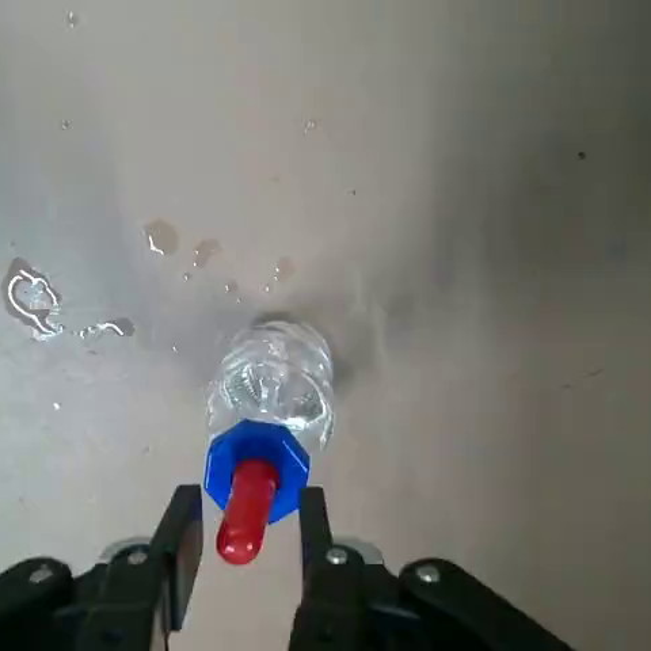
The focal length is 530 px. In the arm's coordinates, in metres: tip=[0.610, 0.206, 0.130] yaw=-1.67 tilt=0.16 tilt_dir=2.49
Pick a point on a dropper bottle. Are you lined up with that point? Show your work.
Dropper bottle: at (273, 380)
Spot straight below the gripper: (252, 511)
Offset right in the picture: about 0.000 m
Offset up in the picture: about 0.019 m
Picture right, in the arm's axes = (cos(yaw), sin(yaw)) = (cos(-1.67), sin(-1.67)) = (-0.099, -0.995)
Picture up, in the arm's axes = (-sin(yaw), cos(yaw)) = (0.995, -0.099)
Move = offset right * picture right + offset up * picture up = 0.000 * (-0.099, -0.995) + 0.019 * (0.995, -0.099) = (0.019, -0.002) m
Goal = tip + move = (0.610, 0.206) + (0.019, -0.002) = (0.629, 0.204) m
Distance to move = sqrt(0.019^2 + (-0.002)^2) = 0.019 m
Lined up (within 0.02 m)? 0.019 < 0.02, so yes
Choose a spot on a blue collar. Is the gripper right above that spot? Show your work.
Blue collar: at (288, 457)
Spot straight below the gripper: (252, 511)
Offset right in the picture: about 0.008 m
Offset up in the picture: about 0.007 m
Picture right, in the arm's axes = (cos(yaw), sin(yaw)) = (cos(-1.67), sin(-1.67)) = (-0.099, -0.995)
Picture up, in the arm's axes = (-sin(yaw), cos(yaw)) = (0.995, -0.099)
Move = offset right * picture right + offset up * picture up = 0.008 * (-0.099, -0.995) + 0.007 * (0.995, -0.099) = (0.006, -0.009) m
Goal = tip + move = (0.610, 0.206) + (0.006, -0.009) = (0.616, 0.197) m
Distance to move = sqrt(0.006^2 + (-0.009)^2) = 0.011 m
Lined up (within 0.02 m)? 0.011 < 0.02, so yes
